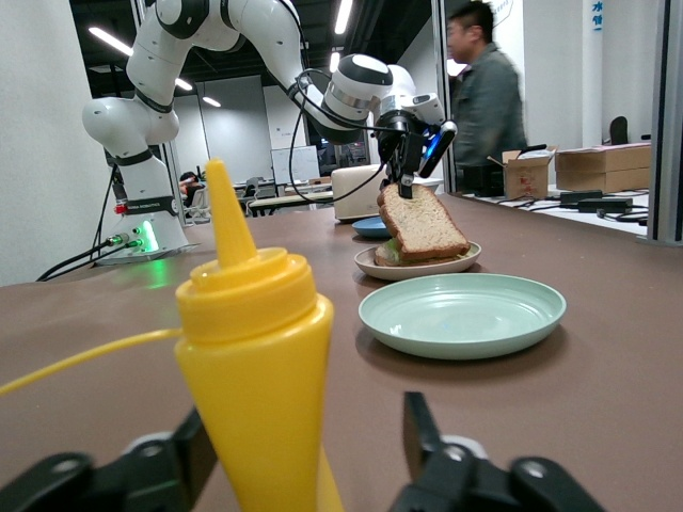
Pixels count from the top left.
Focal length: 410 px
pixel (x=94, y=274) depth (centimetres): 90
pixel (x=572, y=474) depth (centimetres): 22
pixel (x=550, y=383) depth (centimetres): 30
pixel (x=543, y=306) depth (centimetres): 41
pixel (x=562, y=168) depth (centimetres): 155
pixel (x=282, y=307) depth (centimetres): 11
